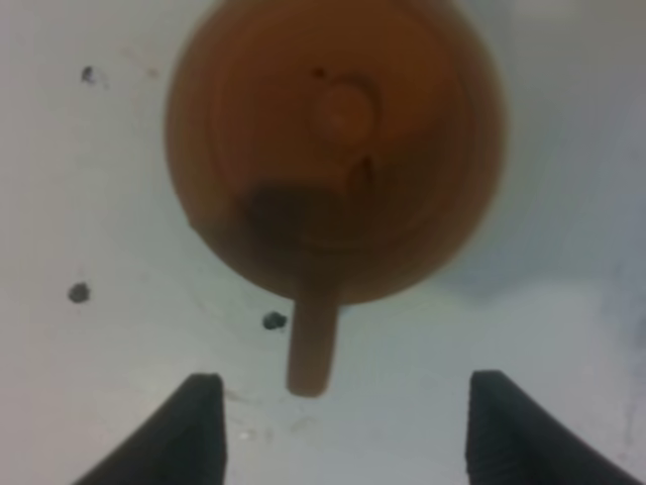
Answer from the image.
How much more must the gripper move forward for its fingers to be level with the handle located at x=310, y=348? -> Roughly 7.9 cm
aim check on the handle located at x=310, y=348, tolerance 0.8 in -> No
